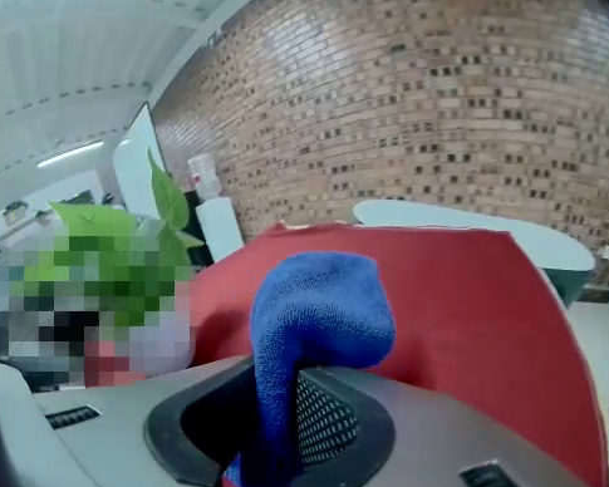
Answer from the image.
**Guess how far the spot at pixel (225, 129) is from the lens. Give it in m.**
1.82 meters

**Give me the depth of the spot at pixel (241, 123). Give it in m.**
1.70 meters

**How far from the camera would you say the spot at pixel (220, 205) is, in m?**
1.98 meters

**What's the camera depth reading for the spot at pixel (432, 156), in m?**
1.14 meters

**What's the depth to the spot at pixel (340, 93), in m?**
1.22 meters

**Between the spot at pixel (225, 129) and the spot at pixel (241, 123), how far is it, in m?**
0.26 meters

